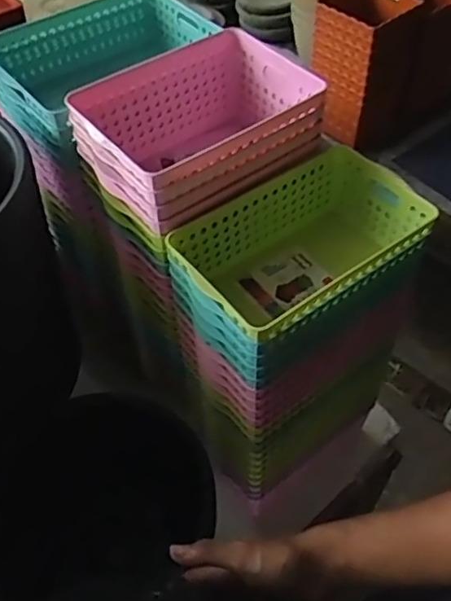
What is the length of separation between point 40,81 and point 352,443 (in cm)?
75.7

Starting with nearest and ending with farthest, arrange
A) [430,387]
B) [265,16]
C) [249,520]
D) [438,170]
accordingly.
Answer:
[249,520]
[438,170]
[430,387]
[265,16]

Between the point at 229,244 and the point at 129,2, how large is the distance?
0.443 meters

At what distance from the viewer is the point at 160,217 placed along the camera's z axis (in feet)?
2.106

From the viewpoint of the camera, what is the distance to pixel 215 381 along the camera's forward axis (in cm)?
73.1

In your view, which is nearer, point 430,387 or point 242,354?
point 242,354

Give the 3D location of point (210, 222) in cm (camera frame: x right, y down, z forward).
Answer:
(-1.7, -8.9, 68.8)

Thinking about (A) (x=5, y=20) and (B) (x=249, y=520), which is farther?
(A) (x=5, y=20)

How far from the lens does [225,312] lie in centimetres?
61.0

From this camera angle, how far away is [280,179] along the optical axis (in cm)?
72.2

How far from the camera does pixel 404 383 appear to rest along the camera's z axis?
65.45 inches

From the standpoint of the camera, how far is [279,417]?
73.9 cm

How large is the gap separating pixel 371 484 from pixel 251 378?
0.493 meters

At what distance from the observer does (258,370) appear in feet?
2.082

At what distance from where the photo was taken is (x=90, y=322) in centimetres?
105.4

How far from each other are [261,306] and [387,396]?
41.55 inches

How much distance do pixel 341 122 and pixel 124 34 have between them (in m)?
0.722

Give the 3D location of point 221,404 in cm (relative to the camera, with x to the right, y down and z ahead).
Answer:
(-0.5, 12.9, 75.6)

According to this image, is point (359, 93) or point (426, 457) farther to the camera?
point (426, 457)

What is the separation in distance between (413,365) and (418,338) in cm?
7.5

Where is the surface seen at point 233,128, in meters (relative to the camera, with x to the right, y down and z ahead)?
(0.011, -0.247, 0.857)

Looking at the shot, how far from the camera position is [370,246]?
2.536 feet

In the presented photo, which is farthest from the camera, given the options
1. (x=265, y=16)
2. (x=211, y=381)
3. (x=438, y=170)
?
(x=265, y=16)
